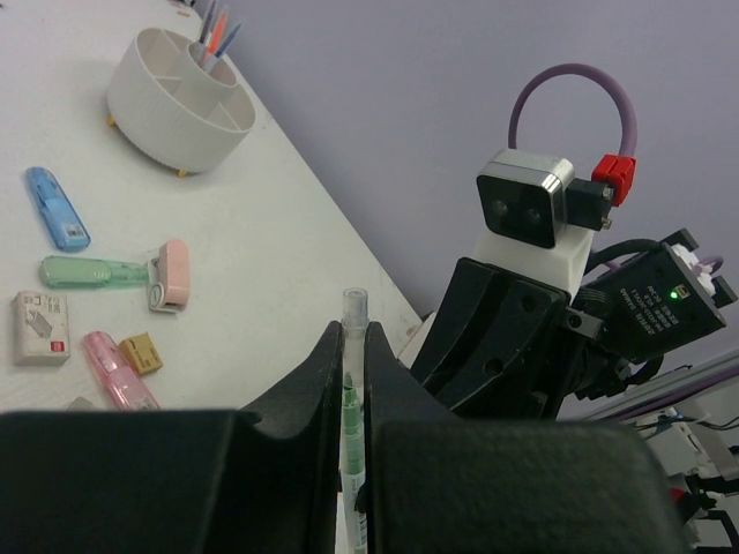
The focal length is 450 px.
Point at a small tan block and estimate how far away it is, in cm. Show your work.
Position in the image: (142, 353)
Opposite edges: (132, 337), (150, 373)
Apparent span = √((150 − 132)² + (373 − 337)²) = 40 px
Physical span ≈ 3.4 cm
Depth = focal length × physical span / apparent span = 450 × 3.4 / 40 = 38.2 cm
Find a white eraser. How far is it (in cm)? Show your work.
Position in the image: (39, 329)
Opposite edges: (42, 293), (42, 365)
Apparent span = 365 − 293 = 72 px
Physical span ≈ 5.4 cm
Depth = focal length × physical span / apparent span = 450 × 5.4 / 72 = 33.8 cm
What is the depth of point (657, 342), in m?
0.245
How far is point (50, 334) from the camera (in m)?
0.323
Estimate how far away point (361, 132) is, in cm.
79.0
